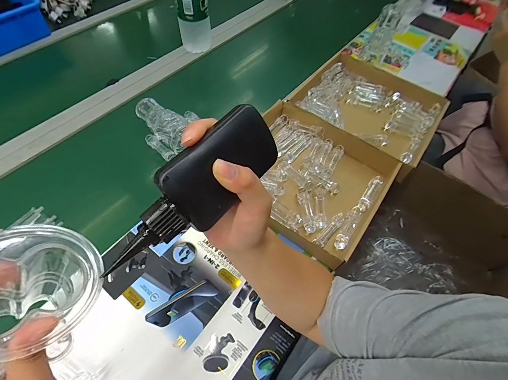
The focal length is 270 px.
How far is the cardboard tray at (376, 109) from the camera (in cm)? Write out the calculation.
Endpoints: (311, 77), (429, 139)
Physical size: about 34.3 cm
Apparent size = sqrt((429 - 311)^2 + (139 - 77)^2) = 133 px
Distance = focal length * physical size / apparent size = 270 * 34.3 / 133 = 69.6 cm
